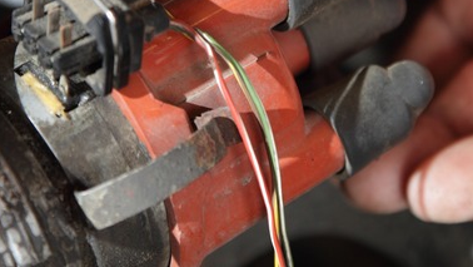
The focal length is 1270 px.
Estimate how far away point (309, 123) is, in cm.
34.0
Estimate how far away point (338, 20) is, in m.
0.37
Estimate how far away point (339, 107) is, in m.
0.34
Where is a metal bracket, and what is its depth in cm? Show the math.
Location: (158, 176)
Opposite edges: (86, 216), (235, 130)
Size in pixels = √((235 - 86)² + (216 - 130)²) = 172 px
Actual size ≈ 3.9 cm
Distance = focal length · actual size / size in pixels = 1270 · 3.9 / 172 = 28.8 cm
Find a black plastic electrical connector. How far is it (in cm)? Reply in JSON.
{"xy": [83, 29], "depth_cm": 29.1}
